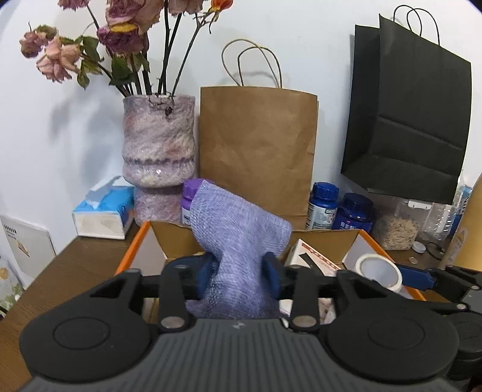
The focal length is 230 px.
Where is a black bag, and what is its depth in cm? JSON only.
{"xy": [407, 121], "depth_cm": 28.7}
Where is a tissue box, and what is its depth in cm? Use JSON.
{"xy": [104, 211], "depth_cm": 32.9}
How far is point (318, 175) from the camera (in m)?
0.450
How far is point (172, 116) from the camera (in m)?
0.310
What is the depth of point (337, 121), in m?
0.402
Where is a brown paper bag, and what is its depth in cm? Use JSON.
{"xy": [256, 151], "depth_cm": 36.2}
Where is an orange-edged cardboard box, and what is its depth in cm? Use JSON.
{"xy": [133, 256], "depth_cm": 22.2}
